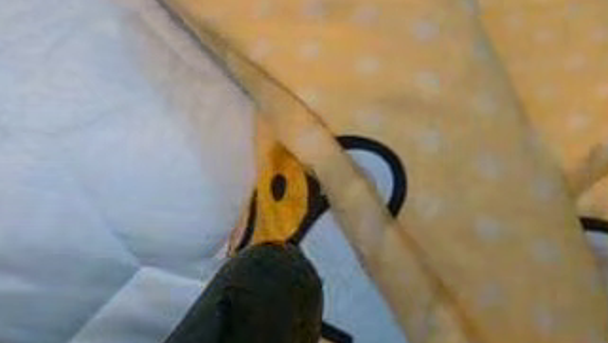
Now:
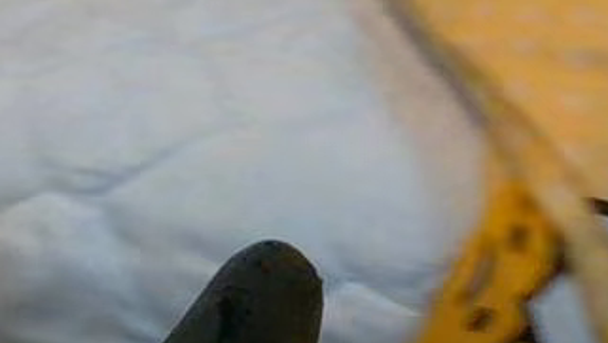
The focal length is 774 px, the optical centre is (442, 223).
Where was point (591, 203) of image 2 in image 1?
[339, 141]
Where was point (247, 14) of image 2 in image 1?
[9, 29]
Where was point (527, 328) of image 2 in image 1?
hidden
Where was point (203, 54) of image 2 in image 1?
out of view
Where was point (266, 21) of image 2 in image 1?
[30, 33]
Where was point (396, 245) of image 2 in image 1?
[183, 223]
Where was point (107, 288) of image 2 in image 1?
out of view
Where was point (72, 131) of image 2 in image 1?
out of view
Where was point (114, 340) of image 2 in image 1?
out of view
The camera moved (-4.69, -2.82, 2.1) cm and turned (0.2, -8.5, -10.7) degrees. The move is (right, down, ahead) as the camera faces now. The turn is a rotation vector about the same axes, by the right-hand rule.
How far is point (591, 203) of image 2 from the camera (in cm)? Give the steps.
In image 1: (339, 141)
Lens distortion: small
Without the rotation = (339, 141) rotated by (-0.2, 8.5, 10.7) degrees = (470, 137)
Disparity in x = 470 - 591 = -121 px
Pixels from centre = 470 - 442 = 28 px
Depth = (focal length * move right - pixels from centre * move ahead) / disparity = (774 * (-4.69) - 28 * 2.1) / (-121) = (-3630.06 - 58.8) / (-121) = -3688.86 / (-121) = 30.5 cm
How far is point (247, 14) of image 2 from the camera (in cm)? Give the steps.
In image 1: (9, 29)
Lens distortion: small
Without the rotation = (9, 29) rotated by (-0.2, 8.5, 10.7) degrees = (188, -18)
Disparity in x = 188 - 247 = -59 px
Pixels from centre = 188 - 442 = -254 px
Depth = (focal length * move right - pixels from centre * move ahead) / disparity = (774 * (-4.69) - (-254) * 2.1) / (-59) = (-3630.06 - (-533.4)) / (-59) = -3096.66 / (-59) = 52.5 cm
